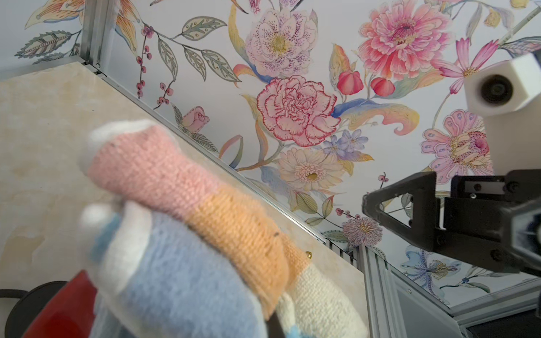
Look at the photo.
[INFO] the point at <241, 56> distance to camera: 45.1 cm
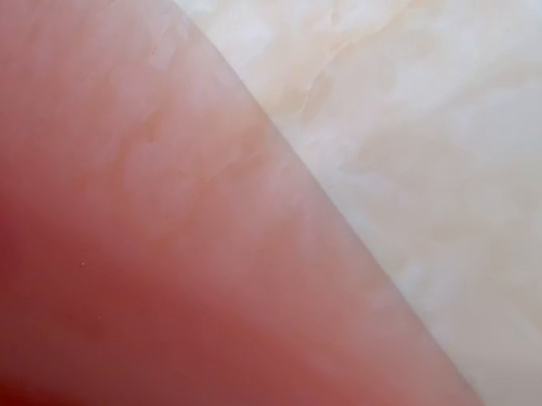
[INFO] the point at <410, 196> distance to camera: 14.8 cm
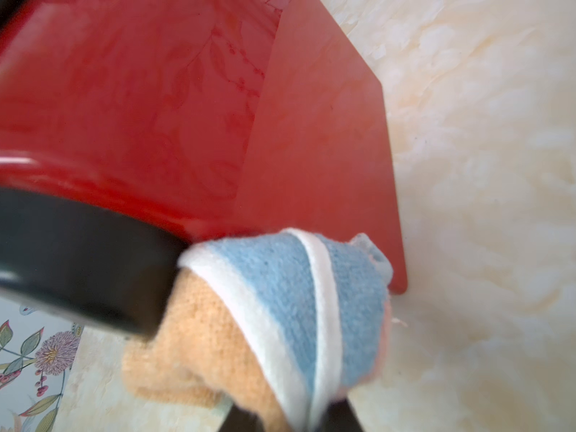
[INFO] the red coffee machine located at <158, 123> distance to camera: 6.5 cm
